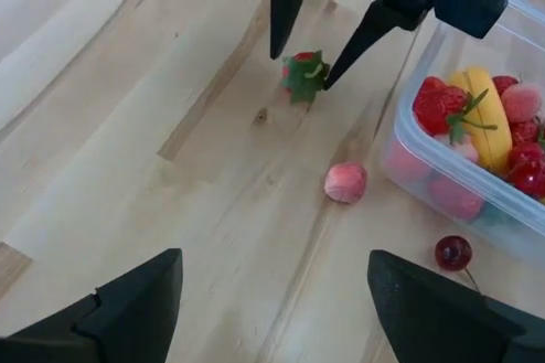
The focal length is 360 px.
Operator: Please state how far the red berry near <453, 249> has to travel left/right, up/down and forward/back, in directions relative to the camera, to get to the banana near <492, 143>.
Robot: 3.9 centimetres right / 7.2 centimetres up / 1.9 centimetres forward.
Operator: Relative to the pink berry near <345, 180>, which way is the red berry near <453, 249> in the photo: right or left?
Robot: Right.
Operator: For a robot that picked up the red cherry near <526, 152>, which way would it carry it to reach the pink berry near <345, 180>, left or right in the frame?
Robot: Left.
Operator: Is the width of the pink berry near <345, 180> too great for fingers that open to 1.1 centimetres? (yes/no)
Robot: Yes.
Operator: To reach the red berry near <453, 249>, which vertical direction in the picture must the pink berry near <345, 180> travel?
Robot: Down.
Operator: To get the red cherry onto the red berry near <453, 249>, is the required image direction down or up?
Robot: Down.
